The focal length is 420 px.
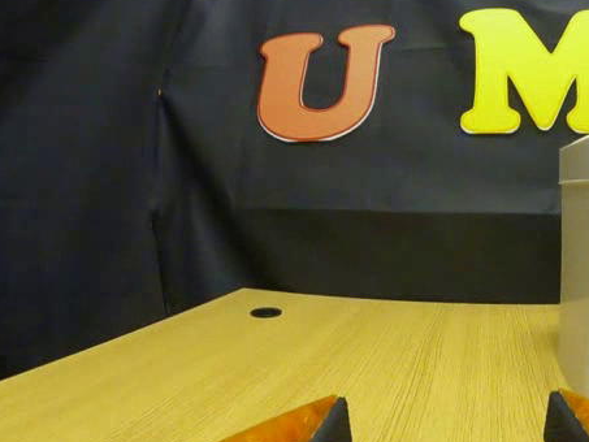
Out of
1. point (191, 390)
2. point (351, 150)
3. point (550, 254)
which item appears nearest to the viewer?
point (191, 390)

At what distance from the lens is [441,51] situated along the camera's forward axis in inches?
27.88

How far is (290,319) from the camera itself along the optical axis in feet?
2.048

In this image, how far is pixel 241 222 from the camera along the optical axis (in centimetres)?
85.1

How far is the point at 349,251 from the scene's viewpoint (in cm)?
75.6

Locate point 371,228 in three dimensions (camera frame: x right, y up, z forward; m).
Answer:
(0.137, -0.015, 0.734)

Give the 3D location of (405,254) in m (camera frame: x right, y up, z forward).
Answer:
(0.192, -0.066, 0.706)

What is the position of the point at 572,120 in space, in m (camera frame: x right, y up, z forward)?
(0.469, 0.211, 0.585)

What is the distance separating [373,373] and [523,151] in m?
0.499

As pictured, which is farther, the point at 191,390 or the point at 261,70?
the point at 261,70

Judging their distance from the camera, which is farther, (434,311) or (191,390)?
(434,311)

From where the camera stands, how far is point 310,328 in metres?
0.577

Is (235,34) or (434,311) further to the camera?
(235,34)

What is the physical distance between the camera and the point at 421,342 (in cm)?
49.1

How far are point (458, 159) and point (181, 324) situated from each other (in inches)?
21.93

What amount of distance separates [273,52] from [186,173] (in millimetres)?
346

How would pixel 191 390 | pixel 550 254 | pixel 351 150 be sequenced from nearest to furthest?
pixel 191 390
pixel 550 254
pixel 351 150

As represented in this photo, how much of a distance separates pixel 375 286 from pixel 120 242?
0.552m

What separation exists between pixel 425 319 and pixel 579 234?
31.5 cm

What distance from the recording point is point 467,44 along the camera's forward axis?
0.682 m

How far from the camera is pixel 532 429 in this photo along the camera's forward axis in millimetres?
260

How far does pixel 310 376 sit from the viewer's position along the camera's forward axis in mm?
421

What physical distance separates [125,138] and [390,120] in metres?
0.566
